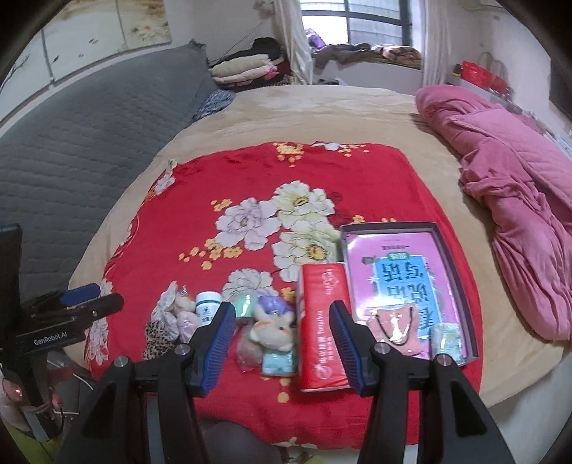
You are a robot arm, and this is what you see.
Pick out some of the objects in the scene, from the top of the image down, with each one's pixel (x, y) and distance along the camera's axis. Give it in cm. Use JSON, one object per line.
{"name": "folded clothes", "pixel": [261, 71], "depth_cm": 135.4}
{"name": "purple book", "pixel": [388, 268], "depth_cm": 38.5}
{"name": "white plastic bottle", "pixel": [208, 303], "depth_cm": 34.7}
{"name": "plush toy", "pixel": [175, 316], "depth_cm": 32.4}
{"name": "plush toy", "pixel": [274, 317], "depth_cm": 30.2}
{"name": "red tissue pack", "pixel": [321, 368], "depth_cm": 23.1}

